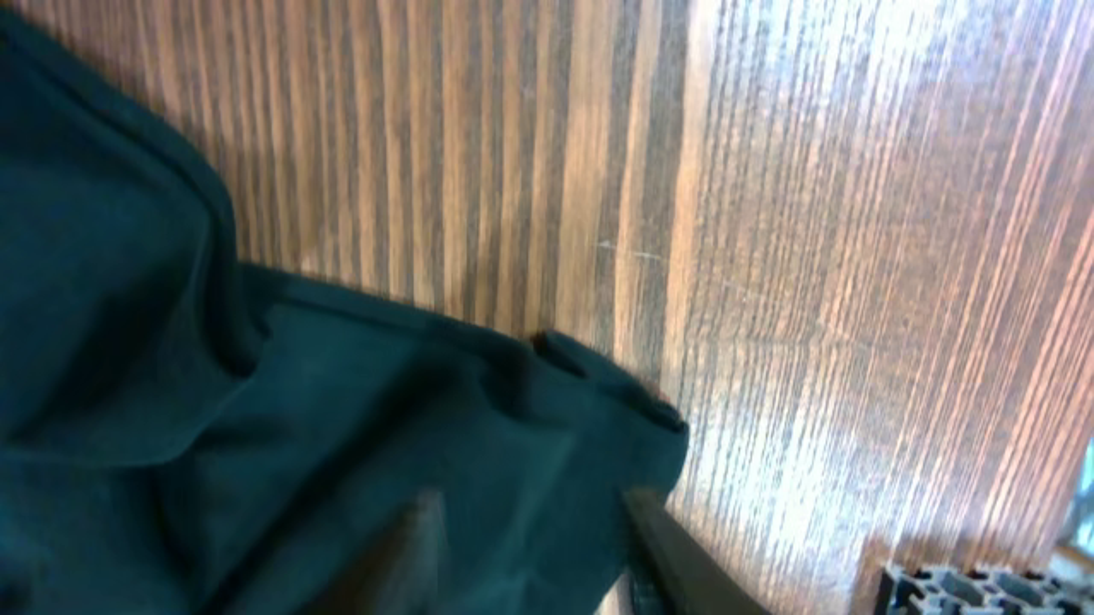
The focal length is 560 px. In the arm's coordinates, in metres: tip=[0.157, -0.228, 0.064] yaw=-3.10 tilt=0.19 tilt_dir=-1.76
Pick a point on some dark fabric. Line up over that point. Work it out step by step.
Dark fabric: pixel (245, 404)
Going straight down, the gripper lands at: (531, 361)
Gap right in the image ≈ -0.088 m
Gap up in the image ≈ -0.014 m
Image right, in the arm's axes = (cos(yaw), sin(yaw)) = (cos(-3.10), sin(-3.10)) = (-0.999, -0.042)
Image up, in the arm's axes = (-sin(yaw), cos(yaw)) = (0.042, -0.999)
Move = gap right × image right + gap up × image up = -0.088 × (-0.999, -0.042) + (-0.014) × (0.042, -0.999) = (0.087, 0.018) m
Target = tip + move = (0.157, -0.228) + (0.087, 0.018) = (0.244, -0.210) m
Length of the move = √(0.087² + 0.018²) = 0.089 m
Lined up to begin with (within 0.02 m)? 0.089 ≥ 0.02, so no
